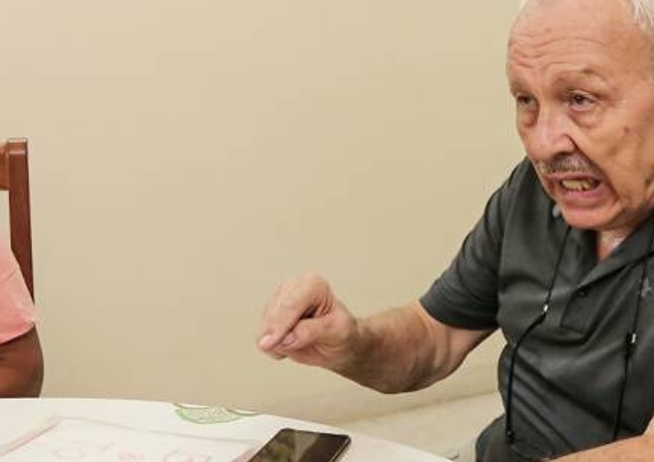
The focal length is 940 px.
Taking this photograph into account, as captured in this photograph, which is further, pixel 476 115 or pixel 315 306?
pixel 476 115

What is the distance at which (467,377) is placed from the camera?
12.3 ft

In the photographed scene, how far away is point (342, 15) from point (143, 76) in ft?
2.53

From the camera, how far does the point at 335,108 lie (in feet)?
10.8

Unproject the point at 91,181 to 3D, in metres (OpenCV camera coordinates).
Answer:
(-0.71, -0.15, 2.82)

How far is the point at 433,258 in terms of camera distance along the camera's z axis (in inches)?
142

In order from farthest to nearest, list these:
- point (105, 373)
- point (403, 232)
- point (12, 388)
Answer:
point (403, 232) → point (105, 373) → point (12, 388)

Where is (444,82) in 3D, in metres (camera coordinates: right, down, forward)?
(0.44, -0.56, 3.53)

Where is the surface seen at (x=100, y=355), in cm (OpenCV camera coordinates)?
(-71, 39, 291)

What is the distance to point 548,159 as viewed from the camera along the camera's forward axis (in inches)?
46.0

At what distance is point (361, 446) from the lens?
1.08m

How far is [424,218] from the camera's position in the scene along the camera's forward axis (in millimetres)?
3566

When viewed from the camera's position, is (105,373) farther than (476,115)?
No

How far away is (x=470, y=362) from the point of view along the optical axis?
3746 mm

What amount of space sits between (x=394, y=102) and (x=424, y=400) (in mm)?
1145

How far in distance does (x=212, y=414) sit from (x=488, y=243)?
52 centimetres

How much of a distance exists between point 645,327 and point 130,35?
6.92ft

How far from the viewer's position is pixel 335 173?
332cm

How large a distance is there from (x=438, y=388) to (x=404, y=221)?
67cm

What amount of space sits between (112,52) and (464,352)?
1730mm

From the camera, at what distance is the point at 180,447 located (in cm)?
103

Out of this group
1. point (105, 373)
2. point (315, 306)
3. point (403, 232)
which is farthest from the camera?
point (403, 232)

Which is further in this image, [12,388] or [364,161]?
[364,161]
